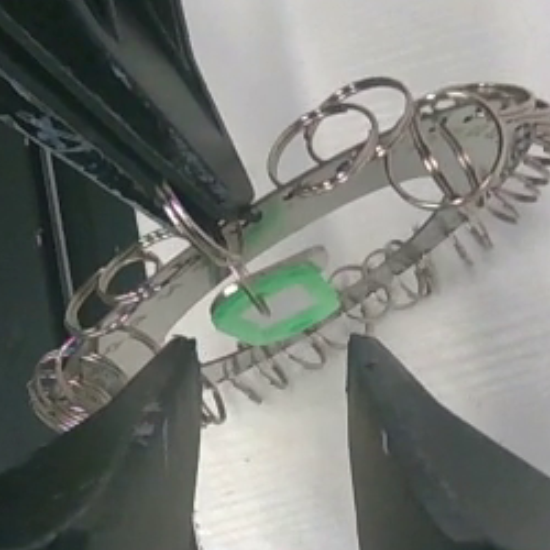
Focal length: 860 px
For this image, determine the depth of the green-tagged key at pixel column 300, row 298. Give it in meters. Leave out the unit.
0.165

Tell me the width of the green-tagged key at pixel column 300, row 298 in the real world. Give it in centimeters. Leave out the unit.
2.3

